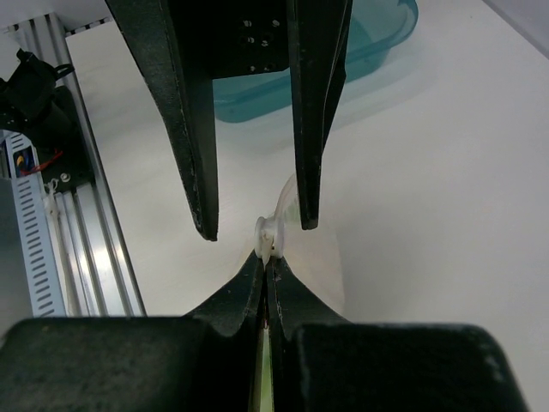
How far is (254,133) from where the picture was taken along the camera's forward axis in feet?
1.664

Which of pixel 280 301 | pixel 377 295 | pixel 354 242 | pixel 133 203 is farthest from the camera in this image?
pixel 133 203

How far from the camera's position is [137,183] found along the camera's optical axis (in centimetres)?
48.6

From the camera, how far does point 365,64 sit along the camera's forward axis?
0.514m

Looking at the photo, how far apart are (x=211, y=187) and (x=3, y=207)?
0.519 m

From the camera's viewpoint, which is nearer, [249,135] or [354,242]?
[354,242]

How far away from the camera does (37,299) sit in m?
0.425

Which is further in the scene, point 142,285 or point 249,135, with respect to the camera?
point 249,135

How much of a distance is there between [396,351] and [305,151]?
85 mm

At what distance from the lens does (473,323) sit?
0.384m

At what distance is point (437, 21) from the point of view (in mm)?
579

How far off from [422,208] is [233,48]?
1.230 ft

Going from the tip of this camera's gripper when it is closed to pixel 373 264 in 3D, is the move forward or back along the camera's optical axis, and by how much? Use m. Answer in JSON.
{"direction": "forward", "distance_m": 0.269}

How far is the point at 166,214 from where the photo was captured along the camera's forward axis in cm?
46.4

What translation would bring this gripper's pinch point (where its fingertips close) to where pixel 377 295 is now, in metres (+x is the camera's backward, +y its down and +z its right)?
(-0.255, 0.084, 0.127)

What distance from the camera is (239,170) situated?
0.483m

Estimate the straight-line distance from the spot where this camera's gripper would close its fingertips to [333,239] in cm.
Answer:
29.4

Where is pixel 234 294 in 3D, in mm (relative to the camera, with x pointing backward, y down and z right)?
(-92, 23, -11)

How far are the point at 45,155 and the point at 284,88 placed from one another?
14.67 inches

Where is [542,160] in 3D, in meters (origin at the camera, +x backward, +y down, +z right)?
(-0.461, -0.066, 0.372)

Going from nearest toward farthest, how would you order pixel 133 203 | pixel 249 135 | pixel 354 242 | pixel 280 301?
pixel 280 301
pixel 354 242
pixel 133 203
pixel 249 135

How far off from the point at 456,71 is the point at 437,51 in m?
0.052

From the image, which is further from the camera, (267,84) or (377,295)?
(267,84)

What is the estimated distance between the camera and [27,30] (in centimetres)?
63.0

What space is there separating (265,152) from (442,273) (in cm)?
28.5

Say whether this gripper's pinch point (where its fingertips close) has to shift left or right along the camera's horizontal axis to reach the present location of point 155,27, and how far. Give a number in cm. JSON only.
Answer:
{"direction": "left", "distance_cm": 3.1}

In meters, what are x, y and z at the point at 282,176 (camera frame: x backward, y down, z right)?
(-0.475, -0.046, 0.011)
